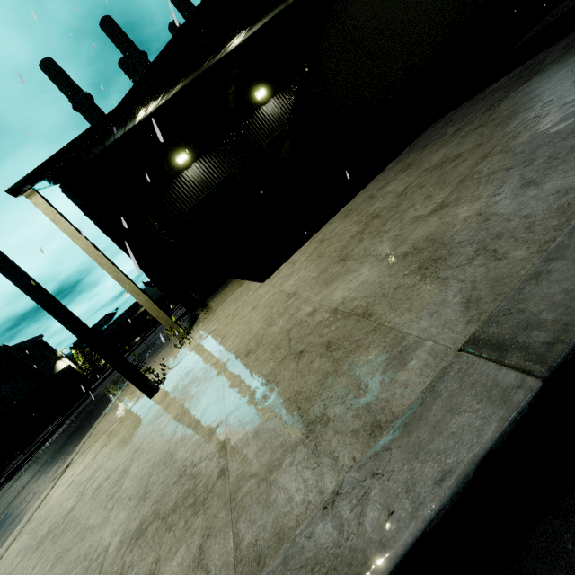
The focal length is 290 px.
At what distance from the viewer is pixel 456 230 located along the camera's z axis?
2.00m

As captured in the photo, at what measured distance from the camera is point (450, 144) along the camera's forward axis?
403 centimetres

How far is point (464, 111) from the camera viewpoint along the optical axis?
5.13 metres

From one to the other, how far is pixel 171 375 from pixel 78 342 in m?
84.6

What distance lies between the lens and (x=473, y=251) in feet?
5.50

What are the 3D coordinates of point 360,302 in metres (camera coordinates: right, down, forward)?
(0.56, 0.11, 2.18)

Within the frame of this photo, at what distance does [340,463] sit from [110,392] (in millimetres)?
17283

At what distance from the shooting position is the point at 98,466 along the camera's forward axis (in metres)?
3.86

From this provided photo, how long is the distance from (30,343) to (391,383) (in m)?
83.0

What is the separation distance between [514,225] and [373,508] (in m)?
1.59

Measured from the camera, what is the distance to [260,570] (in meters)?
1.06

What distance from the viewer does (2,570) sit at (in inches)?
129

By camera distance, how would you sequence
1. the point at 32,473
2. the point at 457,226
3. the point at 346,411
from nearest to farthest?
the point at 346,411 < the point at 457,226 < the point at 32,473

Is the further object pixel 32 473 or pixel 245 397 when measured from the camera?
pixel 32 473

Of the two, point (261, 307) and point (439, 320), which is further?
point (261, 307)

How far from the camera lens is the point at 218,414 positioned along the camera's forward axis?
7.91 ft

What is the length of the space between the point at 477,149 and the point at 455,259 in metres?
2.08

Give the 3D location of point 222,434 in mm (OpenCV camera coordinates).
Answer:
(-474, 1069, 2092)

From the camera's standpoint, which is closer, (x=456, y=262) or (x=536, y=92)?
(x=456, y=262)

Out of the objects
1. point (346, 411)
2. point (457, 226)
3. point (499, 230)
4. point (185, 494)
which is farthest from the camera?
point (457, 226)

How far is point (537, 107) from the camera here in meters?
2.76

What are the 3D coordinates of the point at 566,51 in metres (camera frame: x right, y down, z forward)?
(3.45, -2.91, 3.55)

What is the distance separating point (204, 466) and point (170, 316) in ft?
22.6
